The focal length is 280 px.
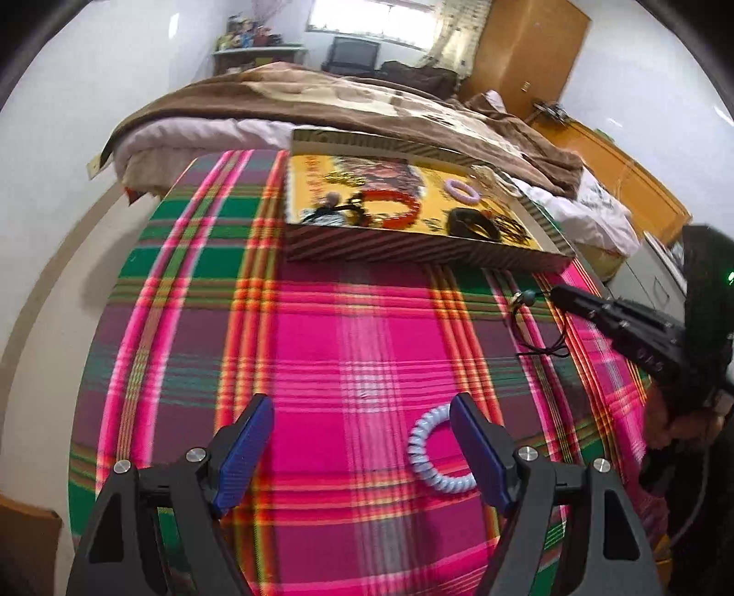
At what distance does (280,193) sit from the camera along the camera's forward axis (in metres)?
0.256

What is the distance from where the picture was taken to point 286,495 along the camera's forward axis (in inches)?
4.46

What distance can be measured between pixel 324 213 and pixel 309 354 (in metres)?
0.141

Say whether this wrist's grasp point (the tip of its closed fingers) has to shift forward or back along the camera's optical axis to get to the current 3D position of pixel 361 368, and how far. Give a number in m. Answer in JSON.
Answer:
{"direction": "forward", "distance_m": 0.034}

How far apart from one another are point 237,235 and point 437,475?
0.222m

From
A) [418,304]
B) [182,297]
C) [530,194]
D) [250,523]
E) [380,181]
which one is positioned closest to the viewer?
[250,523]

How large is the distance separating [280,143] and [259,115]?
0.391ft

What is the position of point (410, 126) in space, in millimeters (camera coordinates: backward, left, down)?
(-710, -143, -599)

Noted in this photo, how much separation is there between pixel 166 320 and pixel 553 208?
93.7cm

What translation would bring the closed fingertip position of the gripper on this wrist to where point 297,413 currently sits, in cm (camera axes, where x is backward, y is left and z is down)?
(-0.9, 3.5, 1.4)

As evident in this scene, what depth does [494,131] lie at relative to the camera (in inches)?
49.24

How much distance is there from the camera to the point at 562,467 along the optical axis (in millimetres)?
65

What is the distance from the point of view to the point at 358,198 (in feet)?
0.823

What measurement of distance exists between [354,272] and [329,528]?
0.170m

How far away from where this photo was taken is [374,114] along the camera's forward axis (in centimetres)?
69.7

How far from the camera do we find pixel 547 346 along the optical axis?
8.32 inches

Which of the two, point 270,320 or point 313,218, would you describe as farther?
point 313,218

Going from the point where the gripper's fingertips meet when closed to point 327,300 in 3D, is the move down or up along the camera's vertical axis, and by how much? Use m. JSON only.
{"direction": "up", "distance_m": 0.048}

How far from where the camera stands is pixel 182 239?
0.637 ft

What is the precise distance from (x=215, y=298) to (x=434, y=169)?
14.13 inches

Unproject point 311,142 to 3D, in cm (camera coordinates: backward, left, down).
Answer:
(-31.6, 6.9, -23.7)

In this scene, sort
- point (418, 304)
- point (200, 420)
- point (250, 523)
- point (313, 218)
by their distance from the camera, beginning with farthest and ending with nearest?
point (313, 218) > point (418, 304) > point (200, 420) > point (250, 523)

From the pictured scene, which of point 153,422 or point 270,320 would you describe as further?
point 270,320

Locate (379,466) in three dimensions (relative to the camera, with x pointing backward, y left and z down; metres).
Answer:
(-0.132, -0.008, 0.075)

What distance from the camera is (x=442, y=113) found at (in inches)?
43.07

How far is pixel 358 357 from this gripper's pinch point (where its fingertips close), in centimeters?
4.0

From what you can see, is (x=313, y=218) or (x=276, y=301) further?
(x=313, y=218)
